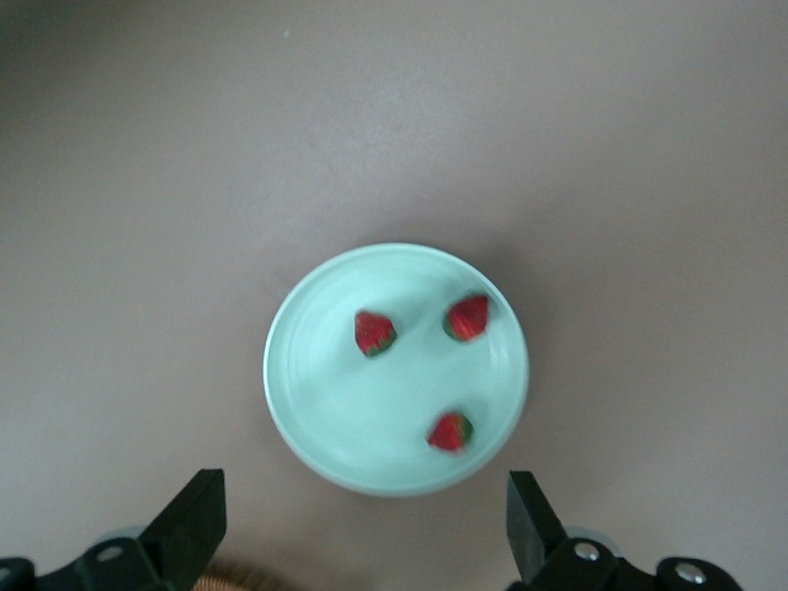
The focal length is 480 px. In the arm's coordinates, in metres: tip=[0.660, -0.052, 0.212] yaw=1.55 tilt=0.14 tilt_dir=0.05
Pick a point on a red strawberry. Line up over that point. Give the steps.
Red strawberry: pixel (376, 333)
Going straight down, the gripper lands at: (380, 326)
Error right in the image ≈ -0.004 m
Error up in the image ≈ -0.004 m
Image right, in the arm's axes = (cos(yaw), sin(yaw)) = (cos(1.55), sin(1.55)) = (0.021, 1.000)
Image up, in the arm's axes = (-sin(yaw), cos(yaw)) = (-1.000, 0.021)
Move = error right × image right + error up × image up = -0.004 × (0.021, 1.000) + (-0.004) × (-1.000, 0.021) = (0.004, -0.004) m
Goal = tip + move = (0.660, -0.052) + (0.004, -0.004) = (0.664, -0.056) m
Distance to move = √(0.004² + (-0.004)²) = 0.006 m
Lined up already (within 0.02 m)? 0.006 < 0.02, so yes
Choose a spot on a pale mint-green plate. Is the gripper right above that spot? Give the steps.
Pale mint-green plate: pixel (353, 415)
Going straight down, the gripper lands at: (380, 326)
Error right in the image ≈ -0.024 m
Error up in the image ≈ -0.079 m
Image right, in the arm's axes = (cos(yaw), sin(yaw)) = (cos(1.55), sin(1.55)) = (0.021, 1.000)
Image up, in the arm's axes = (-sin(yaw), cos(yaw)) = (-1.000, 0.021)
Move = error right × image right + error up × image up = -0.024 × (0.021, 1.000) + (-0.079) × (-1.000, 0.021) = (0.078, -0.026) m
Goal = tip + move = (0.660, -0.052) + (0.078, -0.026) = (0.738, -0.078) m
Distance to move = √(0.078² + (-0.026)²) = 0.082 m
Lined up (within 0.02 m)? 0.082 ≥ 0.02, so no
